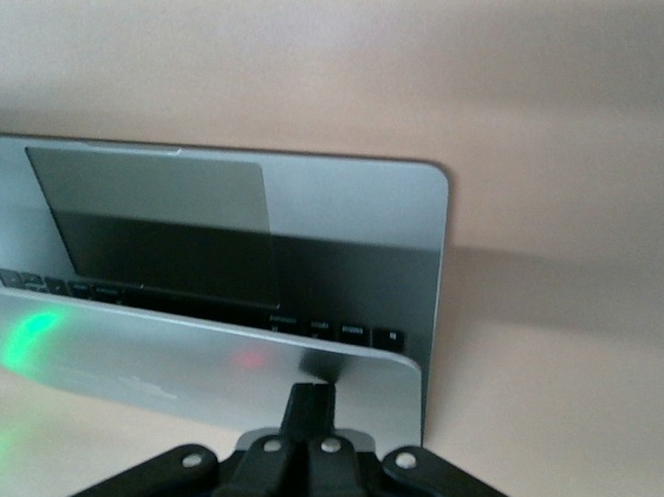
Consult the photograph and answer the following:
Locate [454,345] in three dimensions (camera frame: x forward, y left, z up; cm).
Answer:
(24.5, -6.6, -5.2)

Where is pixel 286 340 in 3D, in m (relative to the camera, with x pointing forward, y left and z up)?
(0.156, 0.015, -0.031)

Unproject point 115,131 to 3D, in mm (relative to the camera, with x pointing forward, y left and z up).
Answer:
(230, 108, 59)

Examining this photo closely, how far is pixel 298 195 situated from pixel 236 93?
0.05 metres

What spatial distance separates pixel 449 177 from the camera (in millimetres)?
195

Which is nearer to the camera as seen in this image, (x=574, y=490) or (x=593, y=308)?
(x=593, y=308)

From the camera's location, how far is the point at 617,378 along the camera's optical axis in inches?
8.96

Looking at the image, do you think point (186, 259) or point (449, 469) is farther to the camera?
point (186, 259)

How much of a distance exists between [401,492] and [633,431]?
0.21 metres

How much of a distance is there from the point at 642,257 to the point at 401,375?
0.12 m

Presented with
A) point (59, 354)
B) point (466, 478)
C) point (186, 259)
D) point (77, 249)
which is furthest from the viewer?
point (77, 249)

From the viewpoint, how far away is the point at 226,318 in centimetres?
27.1

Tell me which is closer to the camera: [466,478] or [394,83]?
[466,478]

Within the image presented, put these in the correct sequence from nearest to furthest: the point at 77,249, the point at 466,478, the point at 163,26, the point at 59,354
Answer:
the point at 466,478 → the point at 163,26 → the point at 59,354 → the point at 77,249

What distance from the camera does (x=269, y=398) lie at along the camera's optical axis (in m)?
0.20

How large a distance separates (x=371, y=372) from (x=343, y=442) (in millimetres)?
39

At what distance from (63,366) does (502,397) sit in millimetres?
235

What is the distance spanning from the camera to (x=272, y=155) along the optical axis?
8.17 inches

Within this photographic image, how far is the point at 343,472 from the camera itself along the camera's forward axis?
0.345 ft

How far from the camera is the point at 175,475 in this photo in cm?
10.5

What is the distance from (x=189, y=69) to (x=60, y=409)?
1.122ft

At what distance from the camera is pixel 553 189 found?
186 millimetres

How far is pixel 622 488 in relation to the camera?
268 millimetres
